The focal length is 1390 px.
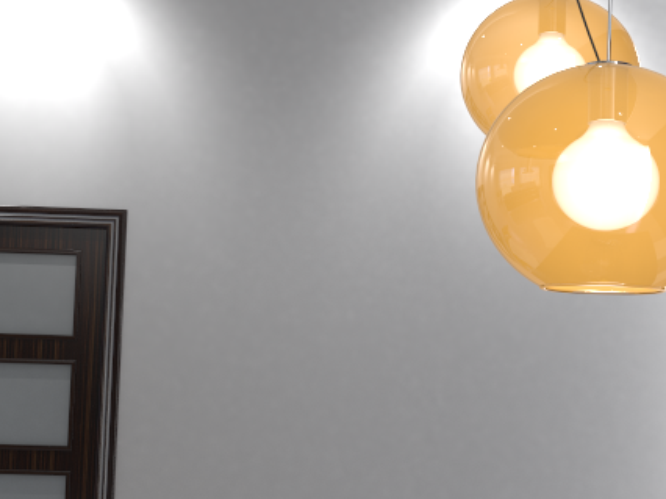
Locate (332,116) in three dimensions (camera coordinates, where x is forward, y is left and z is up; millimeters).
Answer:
(5837, -2, 551)

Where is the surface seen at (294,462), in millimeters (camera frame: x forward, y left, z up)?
(5709, 154, -871)

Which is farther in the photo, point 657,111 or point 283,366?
point 283,366

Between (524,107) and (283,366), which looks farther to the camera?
(283,366)

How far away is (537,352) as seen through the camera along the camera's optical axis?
18.7ft

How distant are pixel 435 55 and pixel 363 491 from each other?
1837 millimetres

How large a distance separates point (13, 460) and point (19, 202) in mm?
1049

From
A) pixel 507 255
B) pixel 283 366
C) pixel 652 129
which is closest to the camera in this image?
pixel 652 129

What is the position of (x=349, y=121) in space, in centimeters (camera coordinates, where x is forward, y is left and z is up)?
(583, -7, 53)

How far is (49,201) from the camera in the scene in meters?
5.87

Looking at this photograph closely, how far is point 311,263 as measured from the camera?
19.0 ft

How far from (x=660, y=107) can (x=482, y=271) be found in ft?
13.2

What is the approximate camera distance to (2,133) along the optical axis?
590 centimetres

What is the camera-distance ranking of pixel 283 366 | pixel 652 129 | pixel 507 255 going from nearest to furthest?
pixel 652 129 < pixel 507 255 < pixel 283 366

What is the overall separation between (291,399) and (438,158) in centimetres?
117

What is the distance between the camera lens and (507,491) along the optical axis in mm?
5649

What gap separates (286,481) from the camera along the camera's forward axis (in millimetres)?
5704

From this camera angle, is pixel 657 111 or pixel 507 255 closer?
pixel 657 111

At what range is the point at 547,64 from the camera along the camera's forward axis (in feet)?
8.37

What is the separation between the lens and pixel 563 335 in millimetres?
5694

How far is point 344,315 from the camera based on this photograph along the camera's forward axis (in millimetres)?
5755

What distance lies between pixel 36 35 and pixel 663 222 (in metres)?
4.59

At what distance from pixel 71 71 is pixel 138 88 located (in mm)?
281
